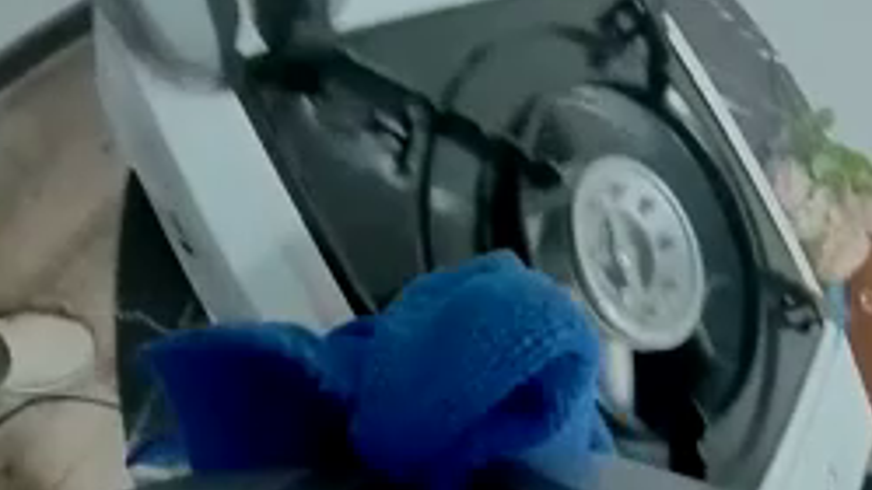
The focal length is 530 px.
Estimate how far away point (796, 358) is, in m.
0.21
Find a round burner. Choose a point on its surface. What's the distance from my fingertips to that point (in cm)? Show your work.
Where the fingertips would meet: at (399, 423), depth ≈ 10.7 cm
Round burner: at (635, 253), depth ≈ 17.9 cm
Forward = object depth - fingertip depth = 17.9 - 10.7 = 7.2 cm
Right of the fingertips ≈ 7.9 cm
Down from the fingertips ≈ -2.5 cm
Total distance = sqrt(forward^2 + right^2 + down^2) = sqrt(7.2^2 + 7.9^2 + (-2.5)^2) = 11.0 cm
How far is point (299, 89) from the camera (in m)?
0.13
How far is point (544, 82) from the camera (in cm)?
17.6
